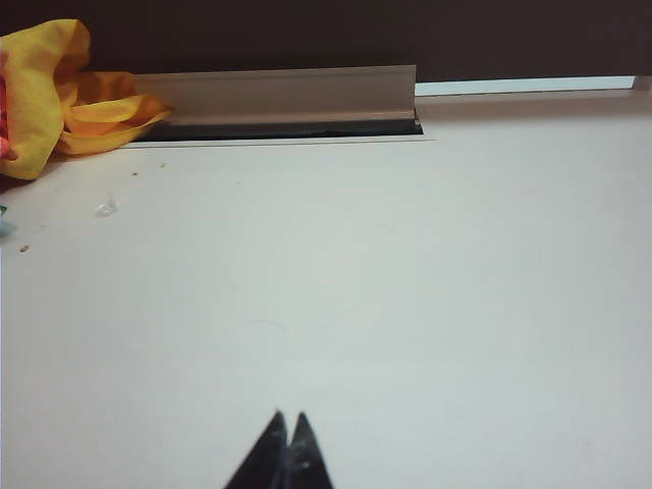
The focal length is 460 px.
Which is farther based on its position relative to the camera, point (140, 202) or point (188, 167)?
point (188, 167)

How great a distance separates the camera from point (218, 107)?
0.612 meters

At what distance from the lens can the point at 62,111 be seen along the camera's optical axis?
1.704ft

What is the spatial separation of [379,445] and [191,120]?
513mm

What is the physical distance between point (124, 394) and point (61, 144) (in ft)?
1.236

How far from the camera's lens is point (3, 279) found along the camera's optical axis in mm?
344

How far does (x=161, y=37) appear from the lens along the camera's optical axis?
588 mm

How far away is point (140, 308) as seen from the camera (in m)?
0.311

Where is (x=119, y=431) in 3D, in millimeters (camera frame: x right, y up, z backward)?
(-109, -94, -235)

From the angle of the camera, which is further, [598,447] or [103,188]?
[103,188]

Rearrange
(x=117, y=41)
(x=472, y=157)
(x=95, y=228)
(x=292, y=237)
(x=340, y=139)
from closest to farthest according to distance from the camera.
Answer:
(x=292, y=237) < (x=95, y=228) < (x=472, y=157) < (x=340, y=139) < (x=117, y=41)

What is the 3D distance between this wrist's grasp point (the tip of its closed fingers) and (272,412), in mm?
155

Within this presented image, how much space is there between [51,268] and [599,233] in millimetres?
421

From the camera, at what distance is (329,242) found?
36.5 cm

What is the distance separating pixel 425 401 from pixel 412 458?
33mm

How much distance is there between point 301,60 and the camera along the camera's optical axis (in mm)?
604

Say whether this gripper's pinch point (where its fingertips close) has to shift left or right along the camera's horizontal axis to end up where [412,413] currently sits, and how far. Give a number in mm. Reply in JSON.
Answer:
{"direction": "right", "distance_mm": 49}

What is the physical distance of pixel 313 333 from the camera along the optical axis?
28.4 centimetres

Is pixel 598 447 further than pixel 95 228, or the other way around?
pixel 95 228

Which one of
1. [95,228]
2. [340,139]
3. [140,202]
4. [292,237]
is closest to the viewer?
[292,237]

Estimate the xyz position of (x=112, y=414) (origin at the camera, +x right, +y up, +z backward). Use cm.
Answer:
(-11.7, -8.8, -24.4)

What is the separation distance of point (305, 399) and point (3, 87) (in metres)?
0.462

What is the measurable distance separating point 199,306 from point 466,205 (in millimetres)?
238

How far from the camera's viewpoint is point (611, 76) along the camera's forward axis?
61.4cm

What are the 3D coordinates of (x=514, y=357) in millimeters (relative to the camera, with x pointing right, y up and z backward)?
(102, -63, -263)

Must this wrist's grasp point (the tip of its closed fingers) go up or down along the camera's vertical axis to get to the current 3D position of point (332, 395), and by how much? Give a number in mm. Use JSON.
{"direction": "down", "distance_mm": 42}

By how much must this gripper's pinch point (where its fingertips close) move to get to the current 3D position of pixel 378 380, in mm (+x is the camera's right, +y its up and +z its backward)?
(33, -36, -159)
